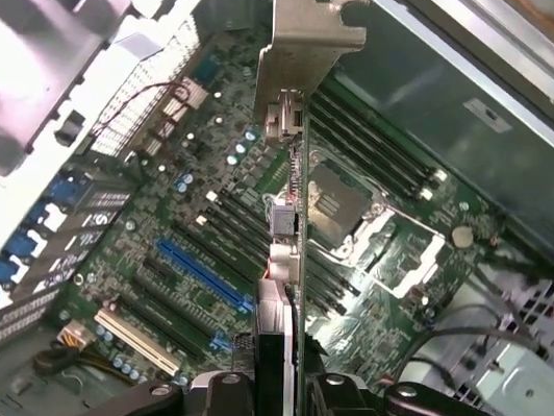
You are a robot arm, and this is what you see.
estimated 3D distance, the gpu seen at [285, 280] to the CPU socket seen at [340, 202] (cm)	23.2
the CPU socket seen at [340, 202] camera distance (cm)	36.8
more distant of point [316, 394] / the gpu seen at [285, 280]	gpu seen at [285, 280]
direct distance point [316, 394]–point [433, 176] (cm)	29.6
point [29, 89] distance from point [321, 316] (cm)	33.5
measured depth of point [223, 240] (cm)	36.2
